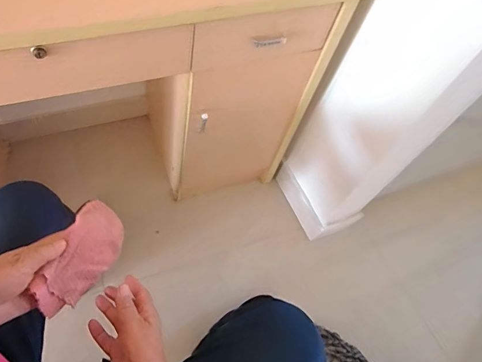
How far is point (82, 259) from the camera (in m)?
0.450
